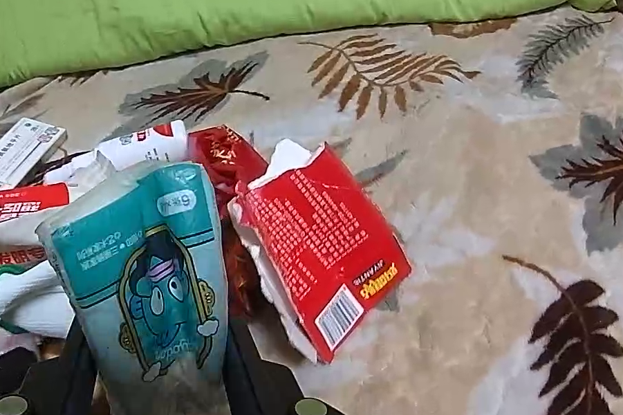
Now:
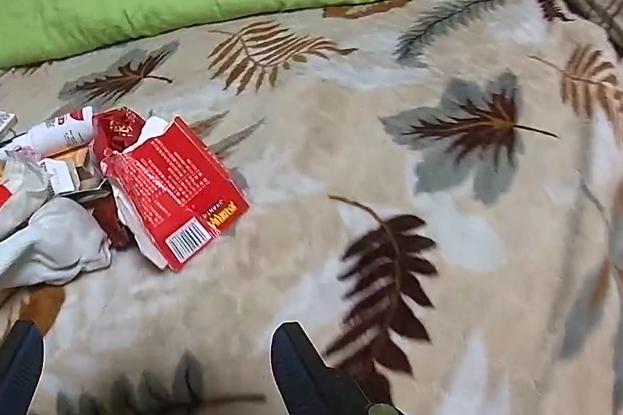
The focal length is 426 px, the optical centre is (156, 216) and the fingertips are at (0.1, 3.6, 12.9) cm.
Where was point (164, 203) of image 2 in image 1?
[307, 264]
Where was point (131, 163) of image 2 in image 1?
[262, 205]
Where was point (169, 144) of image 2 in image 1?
[316, 181]
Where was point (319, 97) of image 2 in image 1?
[467, 128]
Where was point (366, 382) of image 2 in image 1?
out of view
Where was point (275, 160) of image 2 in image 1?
[433, 208]
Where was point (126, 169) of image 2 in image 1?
[257, 214]
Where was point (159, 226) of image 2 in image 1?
[306, 298]
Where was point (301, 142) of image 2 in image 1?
[460, 186]
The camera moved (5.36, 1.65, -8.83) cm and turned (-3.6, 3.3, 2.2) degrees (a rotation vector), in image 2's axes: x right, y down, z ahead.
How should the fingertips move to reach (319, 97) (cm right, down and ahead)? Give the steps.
In image 1: (467, 128)
Lens distortion: too large to triangulate
Estimated depth ≈ 30.5 cm
Right of the camera ≈ 12.7 cm
Down from the camera ≈ -9.3 cm
Offset = (right, down, depth) - fingertips = (12.7, -9.3, 30.5) - (0.1, 3.6, 12.9) = (12.6, -12.9, 17.6) cm
Would closing now pinch that exact spot? no
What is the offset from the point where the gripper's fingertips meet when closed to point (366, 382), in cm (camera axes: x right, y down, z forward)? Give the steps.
In image 1: out of view, so can't triangulate
Estimated depth ≈ 17.6 cm
Right of the camera ≈ 10.1 cm
Down from the camera ≈ 8.0 cm
Offset = (right, down, depth) - fingertips = (10.1, 8.0, 17.6) - (0.1, 3.6, 12.9) = (10.0, 4.4, 4.7) cm
Would closing now pinch that exact spot? no
